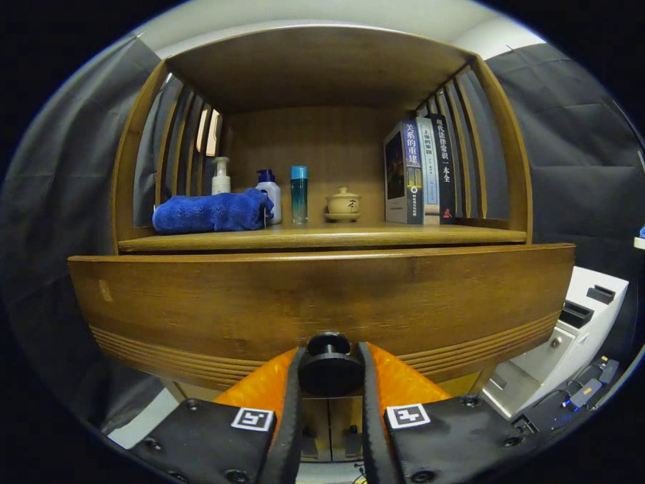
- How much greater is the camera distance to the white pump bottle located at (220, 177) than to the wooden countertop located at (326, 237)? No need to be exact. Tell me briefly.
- Close to 28 centimeters.
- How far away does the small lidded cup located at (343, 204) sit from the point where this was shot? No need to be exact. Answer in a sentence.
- The small lidded cup located at (343, 204) sits about 53 centimeters away.
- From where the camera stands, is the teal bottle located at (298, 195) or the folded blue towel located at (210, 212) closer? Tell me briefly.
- Should be the folded blue towel.
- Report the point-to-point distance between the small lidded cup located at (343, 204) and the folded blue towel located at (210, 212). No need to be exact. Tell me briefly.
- Straight line: 31 centimeters.
